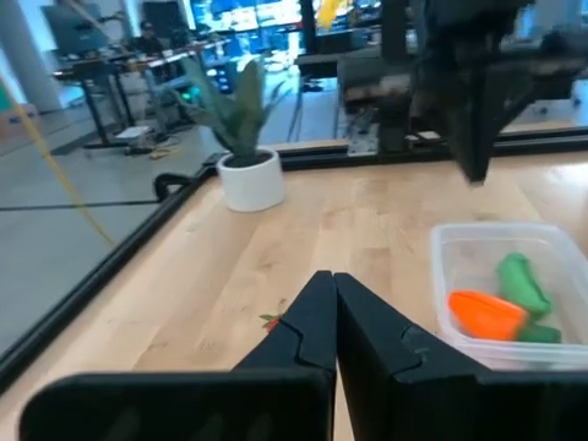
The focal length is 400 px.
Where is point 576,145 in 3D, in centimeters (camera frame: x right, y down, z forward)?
(47.2, -12.6, 64.9)

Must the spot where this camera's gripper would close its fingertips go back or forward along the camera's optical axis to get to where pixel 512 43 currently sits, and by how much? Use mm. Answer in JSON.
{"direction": "forward", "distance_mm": 157}

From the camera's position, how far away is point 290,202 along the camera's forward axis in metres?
0.639

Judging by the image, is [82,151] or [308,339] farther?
[82,151]

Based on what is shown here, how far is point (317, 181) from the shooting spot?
0.697 m

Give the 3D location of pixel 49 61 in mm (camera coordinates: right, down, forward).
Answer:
(-3345, -2172, 5456)

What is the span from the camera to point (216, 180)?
0.776m

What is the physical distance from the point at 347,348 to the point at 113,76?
5408mm

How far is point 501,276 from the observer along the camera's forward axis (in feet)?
1.214

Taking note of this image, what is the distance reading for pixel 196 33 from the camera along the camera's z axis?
4.753 m

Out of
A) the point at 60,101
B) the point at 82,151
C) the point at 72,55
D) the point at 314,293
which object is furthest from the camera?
the point at 60,101

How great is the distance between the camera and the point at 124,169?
4012 mm

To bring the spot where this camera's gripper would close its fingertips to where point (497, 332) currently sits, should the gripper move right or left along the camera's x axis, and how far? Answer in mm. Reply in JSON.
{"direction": "right", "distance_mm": 147}

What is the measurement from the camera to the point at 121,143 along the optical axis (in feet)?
15.369

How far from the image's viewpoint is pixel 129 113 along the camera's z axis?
16.415 feet

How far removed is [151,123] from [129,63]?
785mm

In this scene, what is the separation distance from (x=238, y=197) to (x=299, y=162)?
187 mm

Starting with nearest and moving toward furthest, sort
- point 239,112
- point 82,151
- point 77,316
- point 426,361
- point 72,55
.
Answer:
point 426,361
point 77,316
point 239,112
point 72,55
point 82,151

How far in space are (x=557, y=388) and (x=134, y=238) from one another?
1.976 ft

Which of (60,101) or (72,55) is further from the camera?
(60,101)

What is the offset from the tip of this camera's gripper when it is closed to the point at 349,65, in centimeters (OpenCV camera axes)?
(2.9, -13.3, 18.0)

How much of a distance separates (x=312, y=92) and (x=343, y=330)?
1.266 meters

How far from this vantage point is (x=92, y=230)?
2844 mm

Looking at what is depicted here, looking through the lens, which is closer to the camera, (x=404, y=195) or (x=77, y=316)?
(x=77, y=316)

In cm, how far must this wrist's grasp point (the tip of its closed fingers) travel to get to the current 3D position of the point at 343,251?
38.4

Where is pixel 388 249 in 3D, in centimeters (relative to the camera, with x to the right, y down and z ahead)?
(11.5, 3.5, 48.0)

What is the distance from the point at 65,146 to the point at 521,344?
5.701 m
